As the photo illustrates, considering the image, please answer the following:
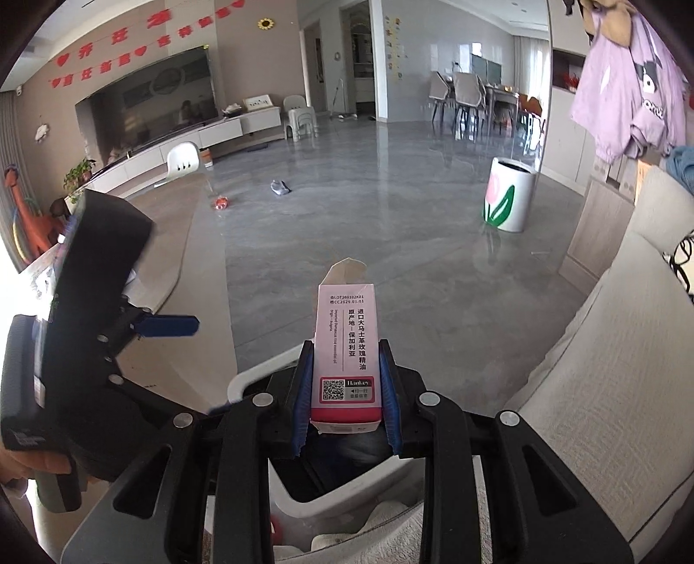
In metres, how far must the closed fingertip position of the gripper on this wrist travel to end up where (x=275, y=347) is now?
0.625

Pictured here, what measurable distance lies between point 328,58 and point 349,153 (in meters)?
3.184

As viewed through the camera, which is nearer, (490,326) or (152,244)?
(152,244)

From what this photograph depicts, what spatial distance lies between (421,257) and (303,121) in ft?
8.321

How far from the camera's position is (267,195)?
4.915ft

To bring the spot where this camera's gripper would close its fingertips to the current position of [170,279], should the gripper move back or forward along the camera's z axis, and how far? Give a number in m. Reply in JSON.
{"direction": "forward", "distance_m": 0.155}

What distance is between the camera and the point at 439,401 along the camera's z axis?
2.90 inches

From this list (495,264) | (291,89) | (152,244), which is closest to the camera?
(152,244)

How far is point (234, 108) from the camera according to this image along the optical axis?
2193 millimetres

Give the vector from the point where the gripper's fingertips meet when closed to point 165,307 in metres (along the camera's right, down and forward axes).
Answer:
(-0.220, -0.009, 0.136)

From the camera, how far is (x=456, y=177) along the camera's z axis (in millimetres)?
1608

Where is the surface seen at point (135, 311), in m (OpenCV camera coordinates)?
(-0.154, 0.019, 0.148)

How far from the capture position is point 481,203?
1.298 metres

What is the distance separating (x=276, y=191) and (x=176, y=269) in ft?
4.401

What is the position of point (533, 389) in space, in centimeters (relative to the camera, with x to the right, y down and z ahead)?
(29.6, 16.6, 32.3)

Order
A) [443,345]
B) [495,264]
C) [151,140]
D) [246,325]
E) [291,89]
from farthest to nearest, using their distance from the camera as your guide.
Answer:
[291,89] → [151,140] → [495,264] → [246,325] → [443,345]

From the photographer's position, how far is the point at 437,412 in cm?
6.9

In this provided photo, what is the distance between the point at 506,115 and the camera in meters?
2.846

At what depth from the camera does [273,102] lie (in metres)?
2.510

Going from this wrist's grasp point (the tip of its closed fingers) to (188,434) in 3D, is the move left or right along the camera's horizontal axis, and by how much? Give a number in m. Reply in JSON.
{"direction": "left", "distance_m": 0.045}

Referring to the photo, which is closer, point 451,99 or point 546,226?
point 546,226

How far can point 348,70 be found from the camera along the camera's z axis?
348.1cm

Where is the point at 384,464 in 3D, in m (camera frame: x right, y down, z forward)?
(0.039, 0.189, 0.232)

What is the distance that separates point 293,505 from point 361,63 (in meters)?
5.363

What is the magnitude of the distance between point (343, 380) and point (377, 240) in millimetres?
985

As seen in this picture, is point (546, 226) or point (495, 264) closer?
point (495, 264)

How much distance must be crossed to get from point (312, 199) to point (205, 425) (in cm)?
142.9
